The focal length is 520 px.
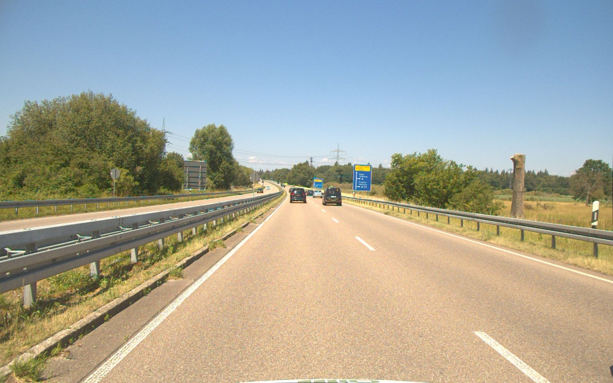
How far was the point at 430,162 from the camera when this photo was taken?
53.0m

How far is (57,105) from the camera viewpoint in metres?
51.5

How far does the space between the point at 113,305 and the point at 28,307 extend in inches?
37.1

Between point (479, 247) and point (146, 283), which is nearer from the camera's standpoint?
point (146, 283)

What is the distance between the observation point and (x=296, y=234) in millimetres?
18234

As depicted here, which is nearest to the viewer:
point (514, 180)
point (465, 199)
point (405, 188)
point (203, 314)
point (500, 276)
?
point (203, 314)

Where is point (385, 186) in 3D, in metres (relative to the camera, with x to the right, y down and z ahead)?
(8.04, -0.16, 55.72)

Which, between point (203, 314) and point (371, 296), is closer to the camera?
point (203, 314)

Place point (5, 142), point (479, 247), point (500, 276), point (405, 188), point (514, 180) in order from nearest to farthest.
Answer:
point (500, 276) < point (479, 247) < point (514, 180) < point (5, 142) < point (405, 188)

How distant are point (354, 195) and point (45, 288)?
5763cm

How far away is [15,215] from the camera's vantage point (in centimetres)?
2469

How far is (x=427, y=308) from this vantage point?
6821 millimetres

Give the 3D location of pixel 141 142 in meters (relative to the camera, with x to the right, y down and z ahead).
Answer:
(-17.88, -4.59, 54.26)

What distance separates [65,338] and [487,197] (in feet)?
125

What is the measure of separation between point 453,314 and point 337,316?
1.48 meters

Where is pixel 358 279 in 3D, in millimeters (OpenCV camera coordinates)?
(816, 1509, 9002)

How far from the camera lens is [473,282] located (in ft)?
29.2

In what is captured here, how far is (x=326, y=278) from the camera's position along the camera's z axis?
9.20 m

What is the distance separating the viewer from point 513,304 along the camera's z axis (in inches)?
286

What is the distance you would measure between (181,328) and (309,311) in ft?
5.38

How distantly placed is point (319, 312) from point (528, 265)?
6.44 m

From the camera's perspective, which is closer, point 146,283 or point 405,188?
point 146,283

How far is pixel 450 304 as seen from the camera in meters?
7.12
